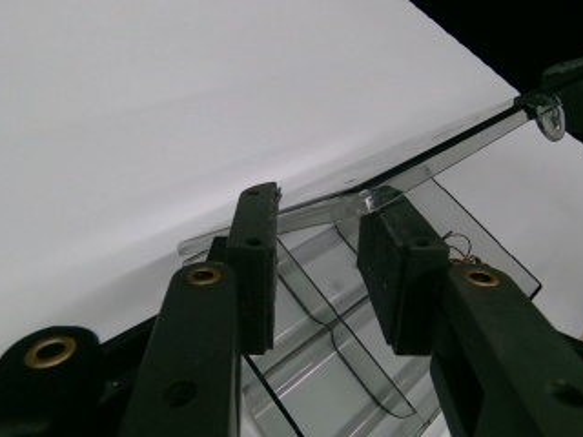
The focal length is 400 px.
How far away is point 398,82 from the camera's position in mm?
429

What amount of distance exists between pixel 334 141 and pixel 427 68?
0.701 feet

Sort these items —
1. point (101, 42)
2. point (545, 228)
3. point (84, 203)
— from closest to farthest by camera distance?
point (84, 203) < point (101, 42) < point (545, 228)

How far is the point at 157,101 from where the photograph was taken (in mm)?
303

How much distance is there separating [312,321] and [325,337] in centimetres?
1.2

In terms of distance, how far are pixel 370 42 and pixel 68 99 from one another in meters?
0.335

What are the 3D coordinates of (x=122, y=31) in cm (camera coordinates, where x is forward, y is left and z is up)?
(34.0, 14.5, 16.1)

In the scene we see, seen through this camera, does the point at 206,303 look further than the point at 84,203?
No

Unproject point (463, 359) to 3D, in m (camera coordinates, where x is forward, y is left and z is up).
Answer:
(0.072, -0.032, -0.026)

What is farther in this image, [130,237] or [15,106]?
[15,106]

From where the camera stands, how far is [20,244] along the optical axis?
211mm

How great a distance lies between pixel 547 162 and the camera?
1.392 ft

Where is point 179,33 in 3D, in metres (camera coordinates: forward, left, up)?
(0.362, 0.103, 0.170)

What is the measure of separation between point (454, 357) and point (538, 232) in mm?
334

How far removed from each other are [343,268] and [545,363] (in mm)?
208

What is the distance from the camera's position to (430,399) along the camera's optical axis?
22.7 cm

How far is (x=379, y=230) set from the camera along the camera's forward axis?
9.4cm

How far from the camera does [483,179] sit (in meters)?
0.371

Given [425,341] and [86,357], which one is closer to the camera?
[86,357]

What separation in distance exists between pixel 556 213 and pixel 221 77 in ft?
1.106

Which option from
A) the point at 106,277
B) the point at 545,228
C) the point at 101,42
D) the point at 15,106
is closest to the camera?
the point at 106,277

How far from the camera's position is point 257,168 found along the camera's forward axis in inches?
11.58

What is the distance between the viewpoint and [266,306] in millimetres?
85
